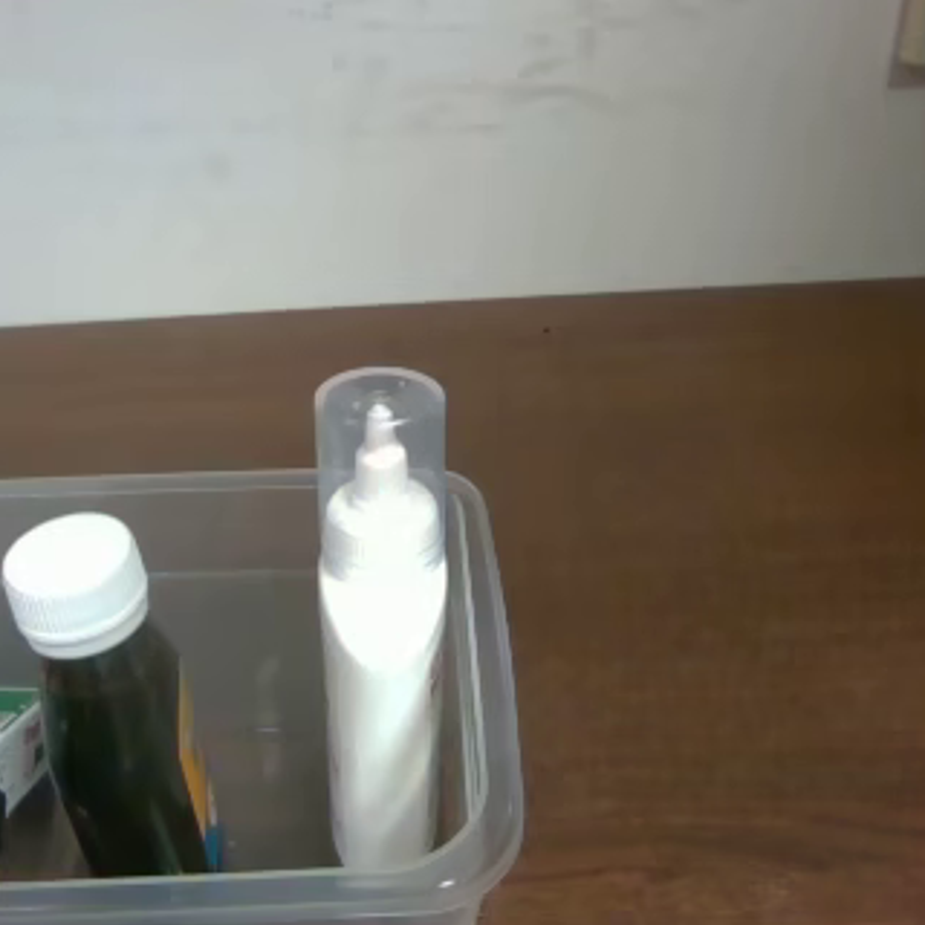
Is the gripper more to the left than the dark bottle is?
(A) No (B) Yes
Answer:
(A)
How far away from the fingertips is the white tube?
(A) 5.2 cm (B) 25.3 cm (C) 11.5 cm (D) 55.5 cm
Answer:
(C)
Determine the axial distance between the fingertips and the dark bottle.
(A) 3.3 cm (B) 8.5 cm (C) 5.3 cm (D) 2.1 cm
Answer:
(B)
